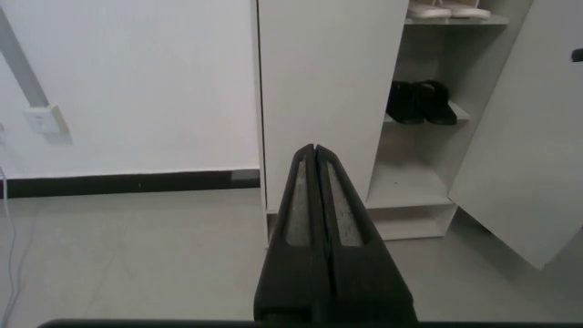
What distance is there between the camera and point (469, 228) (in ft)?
2.786

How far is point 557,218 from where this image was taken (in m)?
0.532

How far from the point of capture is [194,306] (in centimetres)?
66.3

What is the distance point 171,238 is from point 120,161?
275 millimetres

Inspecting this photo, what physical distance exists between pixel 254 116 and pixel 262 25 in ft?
1.256

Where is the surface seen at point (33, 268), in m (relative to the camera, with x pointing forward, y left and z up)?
(0.724, 0.635, -0.245)

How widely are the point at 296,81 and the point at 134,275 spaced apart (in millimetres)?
596

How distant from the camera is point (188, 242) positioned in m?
0.783

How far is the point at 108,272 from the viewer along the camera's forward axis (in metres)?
0.716

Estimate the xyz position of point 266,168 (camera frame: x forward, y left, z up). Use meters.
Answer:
(0.594, 0.051, 0.001)

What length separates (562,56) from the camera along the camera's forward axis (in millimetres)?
469

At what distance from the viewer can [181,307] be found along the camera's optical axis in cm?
66.1

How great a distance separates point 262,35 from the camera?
0.446m

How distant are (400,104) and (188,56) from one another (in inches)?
19.99

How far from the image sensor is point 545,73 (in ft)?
1.624

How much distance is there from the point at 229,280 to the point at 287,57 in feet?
1.702

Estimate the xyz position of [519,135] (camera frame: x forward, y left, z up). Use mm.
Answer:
(553, -425, 62)

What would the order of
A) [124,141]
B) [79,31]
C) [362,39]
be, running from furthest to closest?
[124,141], [79,31], [362,39]

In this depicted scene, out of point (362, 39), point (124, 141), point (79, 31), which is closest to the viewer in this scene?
point (362, 39)

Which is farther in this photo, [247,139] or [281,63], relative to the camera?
[247,139]

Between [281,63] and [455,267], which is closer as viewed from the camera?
[281,63]

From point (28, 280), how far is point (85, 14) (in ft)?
2.062

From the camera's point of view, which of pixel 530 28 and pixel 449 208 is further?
pixel 449 208
